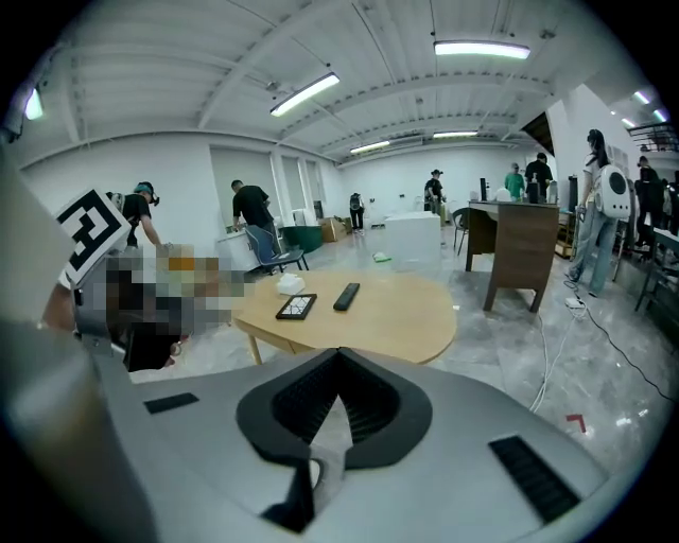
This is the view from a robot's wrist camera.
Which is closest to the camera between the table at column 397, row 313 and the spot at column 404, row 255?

table at column 397, row 313

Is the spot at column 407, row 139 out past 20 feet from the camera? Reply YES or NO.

NO

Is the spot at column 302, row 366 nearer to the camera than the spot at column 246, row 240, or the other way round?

spot at column 302, row 366

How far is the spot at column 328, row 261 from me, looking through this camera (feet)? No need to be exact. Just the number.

9

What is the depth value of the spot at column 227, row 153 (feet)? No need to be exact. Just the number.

8

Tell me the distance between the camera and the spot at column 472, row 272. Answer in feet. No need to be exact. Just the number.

5

